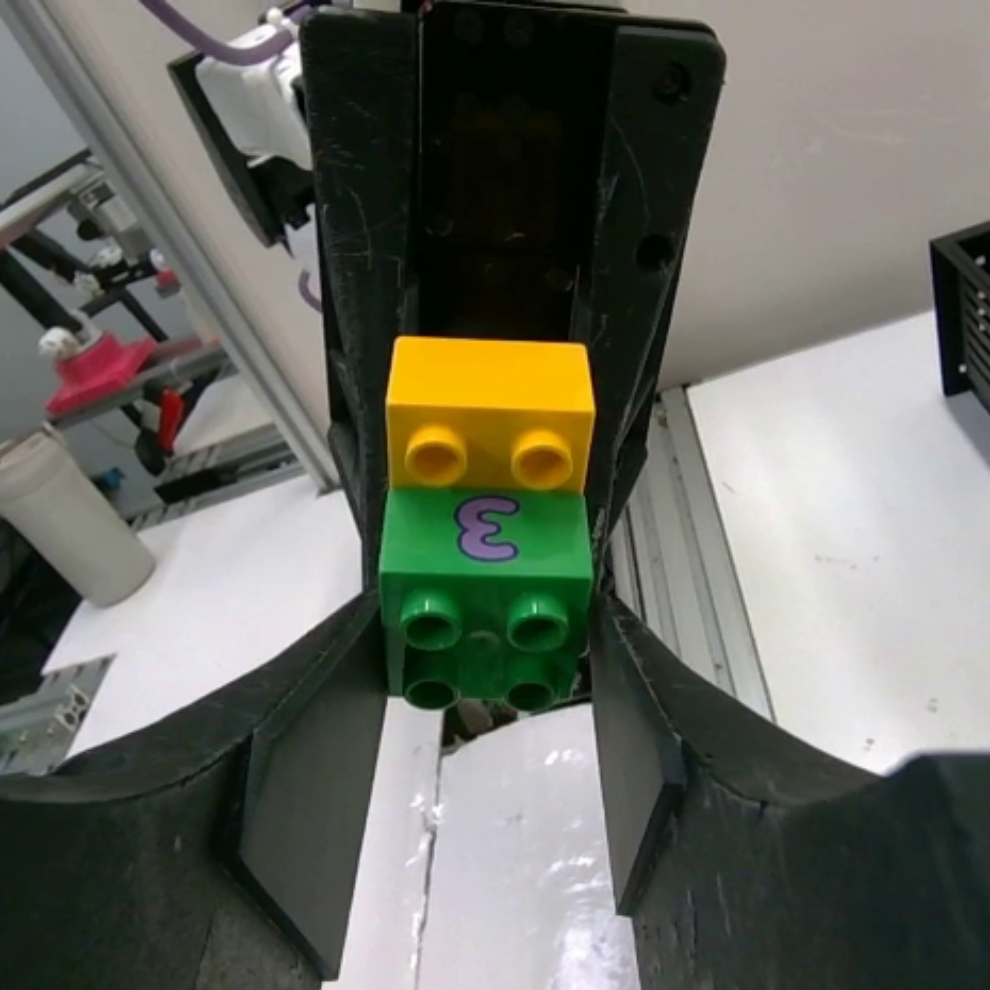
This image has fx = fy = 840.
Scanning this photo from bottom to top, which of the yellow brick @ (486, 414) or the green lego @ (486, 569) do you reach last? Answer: The yellow brick.
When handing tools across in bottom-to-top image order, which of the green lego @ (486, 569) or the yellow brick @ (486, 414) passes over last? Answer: The yellow brick.
